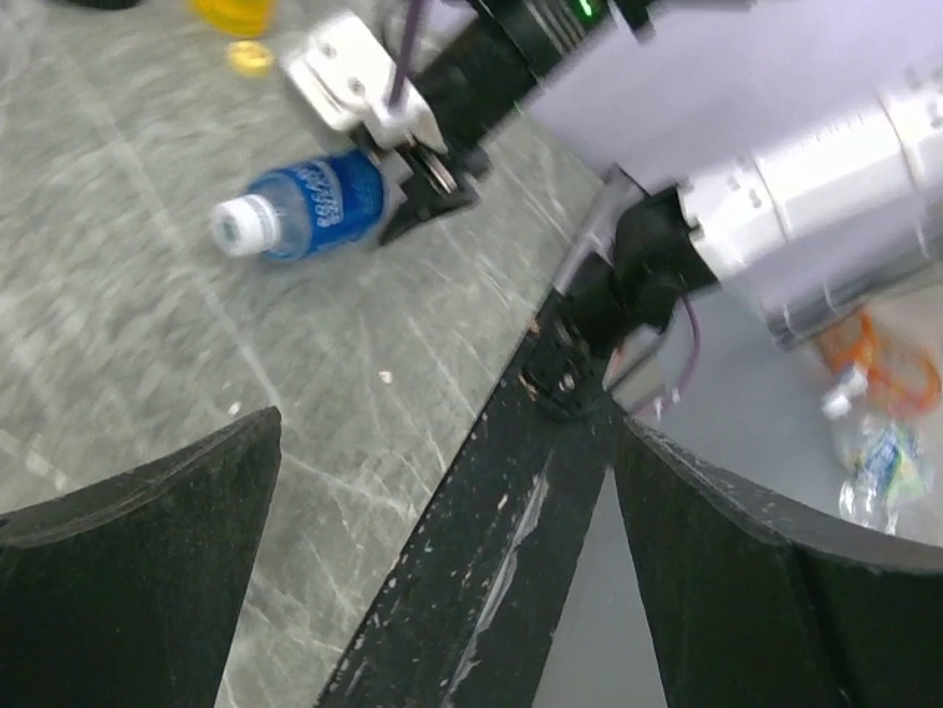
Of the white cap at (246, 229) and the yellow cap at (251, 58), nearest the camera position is the white cap.
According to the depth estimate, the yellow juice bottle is 48.0 centimetres from the camera.
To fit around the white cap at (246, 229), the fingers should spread 3.8 centimetres.
